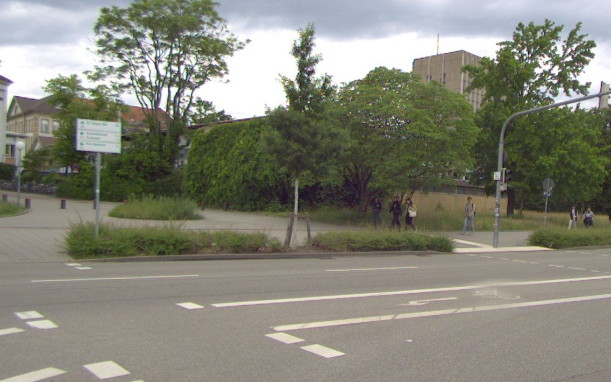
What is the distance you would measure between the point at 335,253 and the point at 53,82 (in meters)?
41.9

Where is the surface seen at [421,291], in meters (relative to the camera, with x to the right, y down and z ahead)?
(2.20, 1.82, 9.79)

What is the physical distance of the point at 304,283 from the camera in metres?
10.4

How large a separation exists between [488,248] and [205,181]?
23.4 meters

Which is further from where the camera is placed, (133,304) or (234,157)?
(234,157)

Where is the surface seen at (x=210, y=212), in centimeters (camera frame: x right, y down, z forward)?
(-546, 119, 3155)

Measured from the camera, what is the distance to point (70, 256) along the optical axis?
13.7 metres

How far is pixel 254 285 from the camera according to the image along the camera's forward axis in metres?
10.1

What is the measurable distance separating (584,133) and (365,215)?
17.5 meters

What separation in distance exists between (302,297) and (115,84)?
42528mm

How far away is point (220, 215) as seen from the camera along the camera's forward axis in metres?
29.1

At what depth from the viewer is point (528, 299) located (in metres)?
8.99

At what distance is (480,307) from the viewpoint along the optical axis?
8243 millimetres

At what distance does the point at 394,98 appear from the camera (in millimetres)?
24300

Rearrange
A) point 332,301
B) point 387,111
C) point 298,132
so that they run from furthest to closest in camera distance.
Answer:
point 387,111 > point 298,132 > point 332,301

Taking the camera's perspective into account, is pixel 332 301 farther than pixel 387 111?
No

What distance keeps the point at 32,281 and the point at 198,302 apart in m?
3.79

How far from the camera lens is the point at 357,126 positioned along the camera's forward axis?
85.5 feet

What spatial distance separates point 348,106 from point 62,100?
34599mm

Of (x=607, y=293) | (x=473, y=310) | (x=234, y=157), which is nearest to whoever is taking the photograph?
(x=473, y=310)

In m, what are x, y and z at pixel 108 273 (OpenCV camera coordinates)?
(-4.06, 1.65, 11.41)

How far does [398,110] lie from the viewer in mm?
23985

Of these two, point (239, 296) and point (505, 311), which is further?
point (239, 296)
